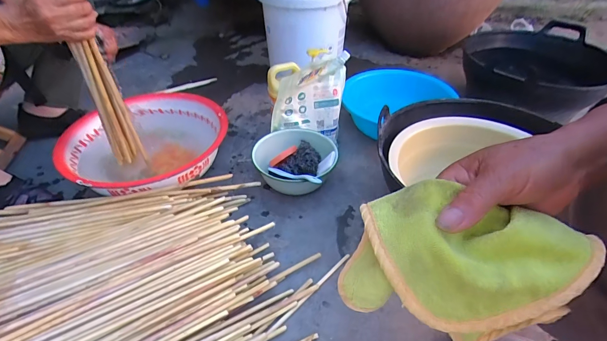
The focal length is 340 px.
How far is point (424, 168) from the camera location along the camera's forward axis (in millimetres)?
796

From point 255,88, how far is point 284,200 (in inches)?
21.57

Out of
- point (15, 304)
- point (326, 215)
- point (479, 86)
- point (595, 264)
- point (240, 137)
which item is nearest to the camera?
point (595, 264)

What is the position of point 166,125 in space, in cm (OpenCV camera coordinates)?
(-39.5, -12.9, 96.7)

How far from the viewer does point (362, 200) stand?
812mm

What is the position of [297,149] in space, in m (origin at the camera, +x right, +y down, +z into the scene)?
(-0.015, -0.049, 0.802)

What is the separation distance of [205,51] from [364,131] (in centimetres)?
80.5

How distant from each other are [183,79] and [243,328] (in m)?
1.01

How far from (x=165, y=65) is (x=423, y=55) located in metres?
0.99

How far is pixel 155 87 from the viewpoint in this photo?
3.837 feet

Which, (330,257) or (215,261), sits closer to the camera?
(215,261)

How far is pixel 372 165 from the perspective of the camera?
887 mm

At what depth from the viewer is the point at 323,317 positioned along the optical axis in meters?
0.59

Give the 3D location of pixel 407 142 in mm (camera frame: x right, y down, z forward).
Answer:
(230, -61, 743)

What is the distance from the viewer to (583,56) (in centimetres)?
91.4

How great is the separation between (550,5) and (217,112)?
4.752ft

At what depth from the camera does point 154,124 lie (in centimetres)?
96.0

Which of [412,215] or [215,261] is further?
[215,261]

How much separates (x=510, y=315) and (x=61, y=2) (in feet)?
2.24

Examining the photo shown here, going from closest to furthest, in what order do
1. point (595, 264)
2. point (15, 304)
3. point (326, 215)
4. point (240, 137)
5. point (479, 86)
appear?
point (595, 264)
point (15, 304)
point (326, 215)
point (479, 86)
point (240, 137)

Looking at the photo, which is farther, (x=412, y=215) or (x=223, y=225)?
(x=223, y=225)

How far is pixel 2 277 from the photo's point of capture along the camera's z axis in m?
0.60

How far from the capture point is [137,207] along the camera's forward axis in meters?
0.70
